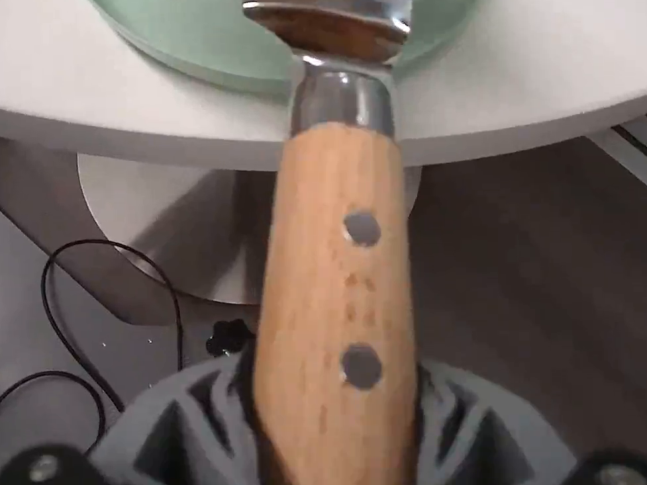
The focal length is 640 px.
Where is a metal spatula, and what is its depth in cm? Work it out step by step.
Location: (336, 334)
Endpoints: (263, 296), (410, 295)
Apparent size = sqrt((410 - 263)**2 + (296 - 295)**2) = 147 px
Real size ~ 2.5 cm
Distance = focal length * real size / apparent size = 640 * 2.5 / 147 = 10.9 cm
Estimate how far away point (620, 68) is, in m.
0.280
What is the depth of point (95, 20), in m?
0.255
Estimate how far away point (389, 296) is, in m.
0.108
